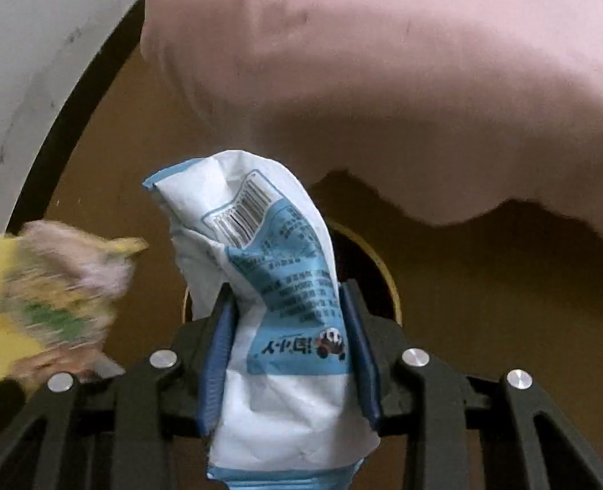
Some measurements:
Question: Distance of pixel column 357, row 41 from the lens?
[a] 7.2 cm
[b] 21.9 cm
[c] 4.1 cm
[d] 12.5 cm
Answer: b

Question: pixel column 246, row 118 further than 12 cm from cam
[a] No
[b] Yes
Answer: b

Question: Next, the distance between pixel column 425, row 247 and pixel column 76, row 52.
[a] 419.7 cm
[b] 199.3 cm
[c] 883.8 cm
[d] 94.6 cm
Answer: d

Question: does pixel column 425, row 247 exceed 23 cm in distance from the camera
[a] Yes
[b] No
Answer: a

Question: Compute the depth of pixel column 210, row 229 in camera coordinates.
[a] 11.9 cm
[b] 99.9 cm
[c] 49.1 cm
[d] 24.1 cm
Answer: a

